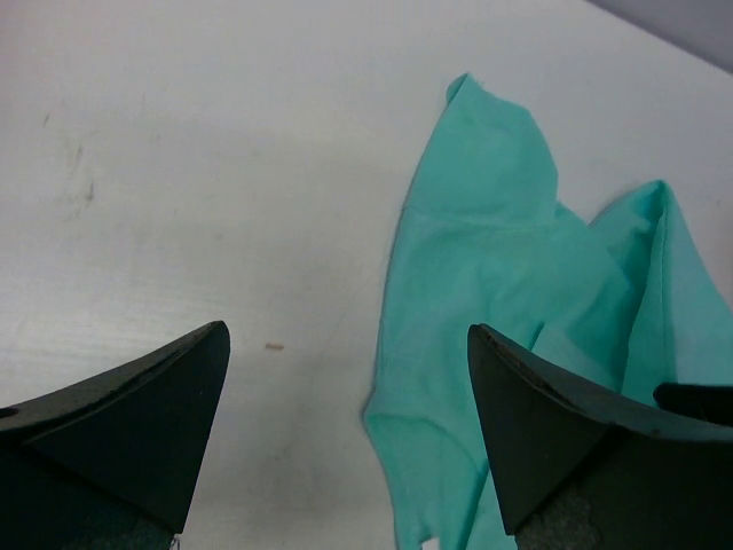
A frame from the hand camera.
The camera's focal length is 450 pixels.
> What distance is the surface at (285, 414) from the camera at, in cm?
24.7 centimetres
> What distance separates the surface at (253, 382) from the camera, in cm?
24.3 centimetres
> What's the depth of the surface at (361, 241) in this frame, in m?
0.285 metres
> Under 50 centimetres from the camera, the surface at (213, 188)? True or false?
True
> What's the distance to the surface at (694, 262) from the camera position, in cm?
40.6 centimetres
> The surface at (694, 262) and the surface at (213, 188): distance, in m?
0.417 metres
